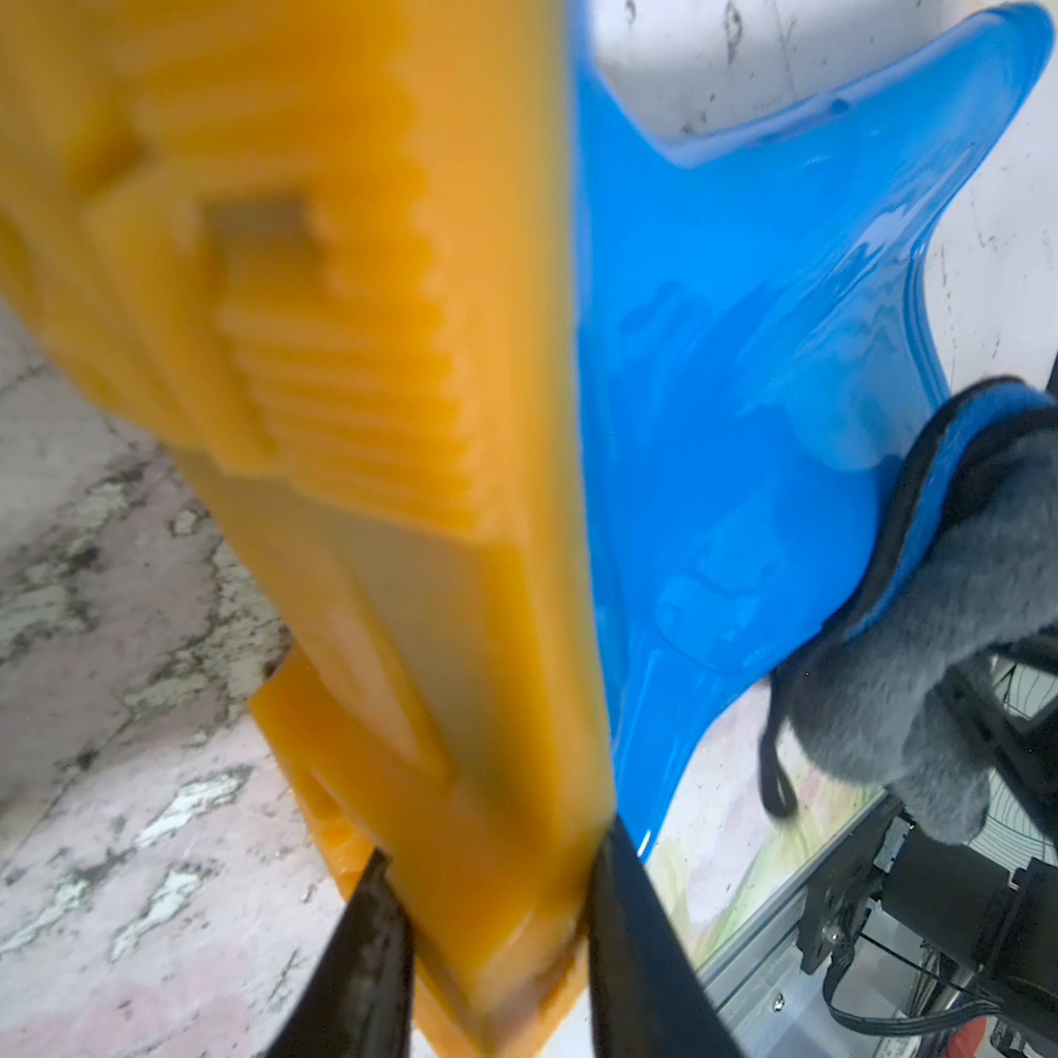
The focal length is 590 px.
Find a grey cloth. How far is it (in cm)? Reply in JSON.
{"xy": [988, 585], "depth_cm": 18.8}
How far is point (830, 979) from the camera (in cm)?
40.0
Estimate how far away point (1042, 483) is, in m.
0.186
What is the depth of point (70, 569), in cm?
8.3
